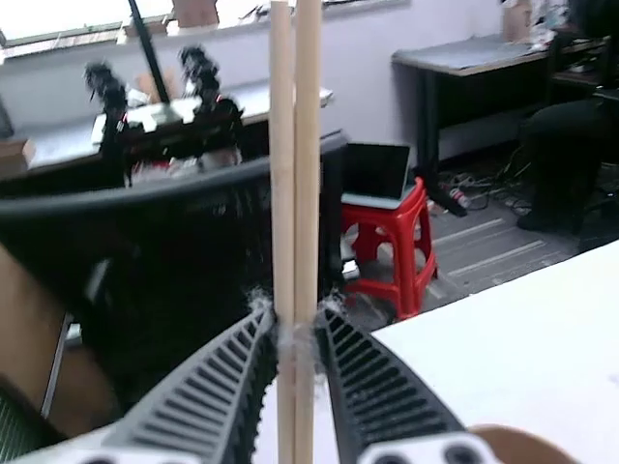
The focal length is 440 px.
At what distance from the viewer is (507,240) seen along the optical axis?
1.84 metres

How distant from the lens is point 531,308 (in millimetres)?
489

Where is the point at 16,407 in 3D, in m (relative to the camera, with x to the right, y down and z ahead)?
(-0.649, 0.387, 0.965)

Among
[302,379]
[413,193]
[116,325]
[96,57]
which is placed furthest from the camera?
[96,57]

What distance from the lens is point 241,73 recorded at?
1.79 meters

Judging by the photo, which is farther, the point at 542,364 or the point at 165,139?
the point at 165,139

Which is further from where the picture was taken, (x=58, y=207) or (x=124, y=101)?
(x=124, y=101)

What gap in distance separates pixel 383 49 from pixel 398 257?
1.09 meters

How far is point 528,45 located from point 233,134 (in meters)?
1.32

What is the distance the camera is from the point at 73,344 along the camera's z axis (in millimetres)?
720

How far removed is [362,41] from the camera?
1.97 meters

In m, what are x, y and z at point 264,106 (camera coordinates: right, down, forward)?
(-0.149, -0.412, 1.429)

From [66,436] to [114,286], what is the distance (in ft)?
2.19

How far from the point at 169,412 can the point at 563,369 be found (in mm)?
435

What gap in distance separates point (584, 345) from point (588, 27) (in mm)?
1369

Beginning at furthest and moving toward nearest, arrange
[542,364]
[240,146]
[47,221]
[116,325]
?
[240,146] → [116,325] → [47,221] → [542,364]

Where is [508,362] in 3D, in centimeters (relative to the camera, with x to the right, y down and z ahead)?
(19.4, 12.8, 43.0)

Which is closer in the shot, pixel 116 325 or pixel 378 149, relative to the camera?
pixel 116 325

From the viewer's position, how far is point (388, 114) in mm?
2159

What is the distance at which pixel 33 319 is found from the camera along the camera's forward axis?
114.3cm

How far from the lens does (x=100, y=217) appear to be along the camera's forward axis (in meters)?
0.50

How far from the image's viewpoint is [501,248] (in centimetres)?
179.5

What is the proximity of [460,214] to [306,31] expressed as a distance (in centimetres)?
207.9
